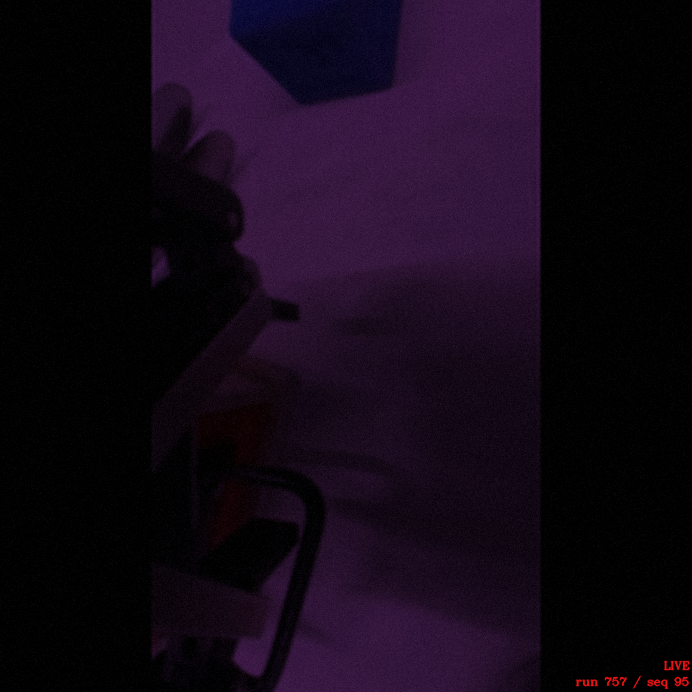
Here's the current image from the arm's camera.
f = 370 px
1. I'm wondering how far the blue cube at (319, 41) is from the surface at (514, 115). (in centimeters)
That's roughly 8.6 centimetres.
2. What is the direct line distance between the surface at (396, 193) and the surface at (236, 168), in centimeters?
Roughly 10.4 centimetres.
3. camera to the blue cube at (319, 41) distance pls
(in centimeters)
Looks like 15.4 centimetres.
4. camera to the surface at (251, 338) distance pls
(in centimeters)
10.1 centimetres or so.
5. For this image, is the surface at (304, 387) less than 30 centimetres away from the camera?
Yes.
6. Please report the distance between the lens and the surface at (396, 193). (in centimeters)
Maybe 17.3 centimetres.
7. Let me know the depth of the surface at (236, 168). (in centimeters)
The depth is 21.8 centimetres.
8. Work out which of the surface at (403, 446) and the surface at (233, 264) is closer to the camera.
The surface at (233, 264) is in front.
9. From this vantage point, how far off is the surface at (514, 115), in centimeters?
15.1 centimetres, roughly.
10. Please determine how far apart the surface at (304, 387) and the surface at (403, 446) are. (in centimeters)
Roughly 5.8 centimetres in a straight line.
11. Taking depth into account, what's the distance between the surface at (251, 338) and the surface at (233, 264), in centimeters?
Around 2.3 centimetres, point to point.
